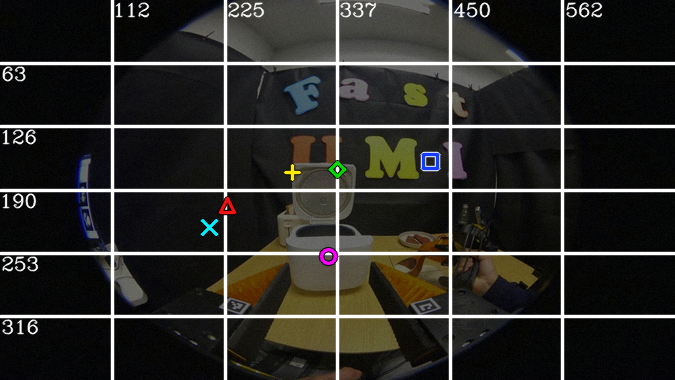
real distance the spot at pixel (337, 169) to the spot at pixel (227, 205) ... 661 mm
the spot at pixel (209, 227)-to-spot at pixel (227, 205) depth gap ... 116 mm
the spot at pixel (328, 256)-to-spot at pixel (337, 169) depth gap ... 224 mm
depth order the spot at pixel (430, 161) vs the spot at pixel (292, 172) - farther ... the spot at pixel (430, 161)
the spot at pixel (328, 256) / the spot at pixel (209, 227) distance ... 718 mm
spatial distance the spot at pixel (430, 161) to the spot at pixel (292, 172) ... 864 mm
